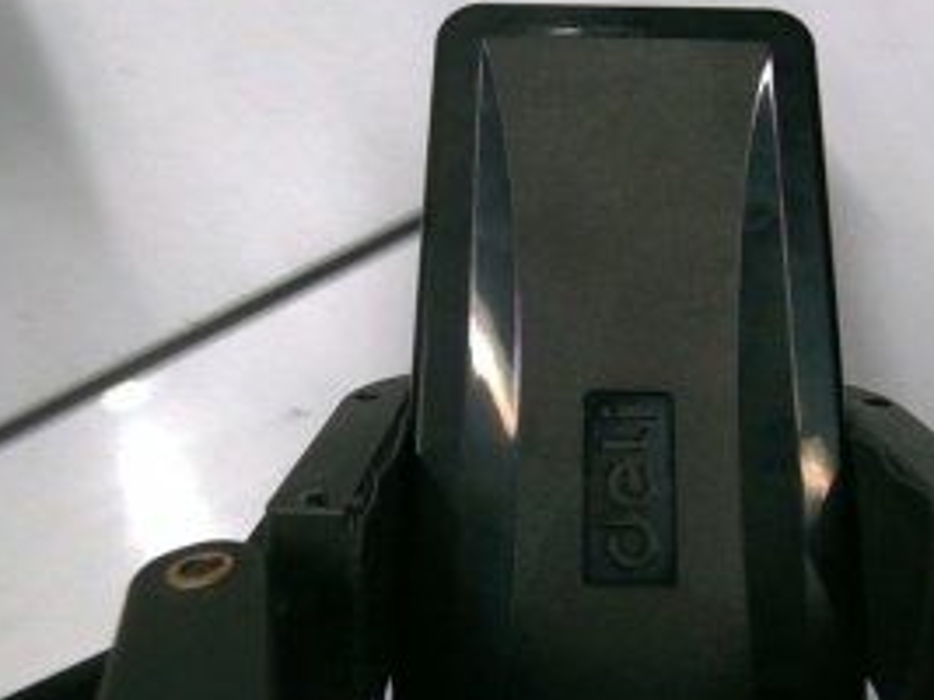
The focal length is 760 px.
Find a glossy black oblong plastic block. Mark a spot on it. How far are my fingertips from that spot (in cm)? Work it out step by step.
Where the fingertips would meet: pixel (594, 418), depth ≈ 11.2 cm
Glossy black oblong plastic block: pixel (624, 663), depth ≈ 7.2 cm
Ahead = object depth − fingertip depth = 7.2 − 11.2 = -4.0 cm
Right of the fingertips ≈ 0.0 cm
Down from the fingertips ≈ 2.1 cm
Distance = √(ahead² + right² + down²) = √((-4.0)² + 0.0² + 2.1²) = 4.5 cm
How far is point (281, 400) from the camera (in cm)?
11.8
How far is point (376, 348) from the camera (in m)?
0.12
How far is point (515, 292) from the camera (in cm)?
8.1
